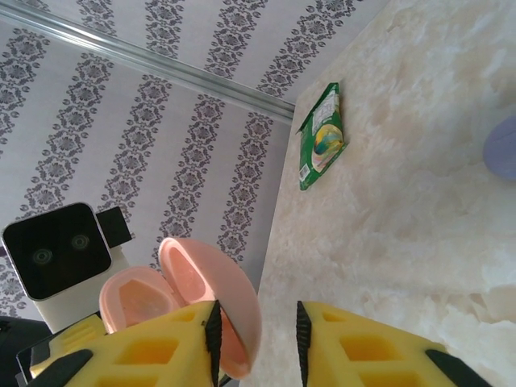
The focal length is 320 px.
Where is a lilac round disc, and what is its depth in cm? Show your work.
Position in the image: (504, 145)
Opposite edges: (499, 123), (499, 176)
Size in the image = 176 - 123 = 53 px
Physical size ≈ 4.0 cm
Distance from the camera = focal length × physical size / size in the image = 320 × 4.0 / 53 = 24.2 cm
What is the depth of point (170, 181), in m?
0.728
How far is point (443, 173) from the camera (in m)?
0.298
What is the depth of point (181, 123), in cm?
75.7
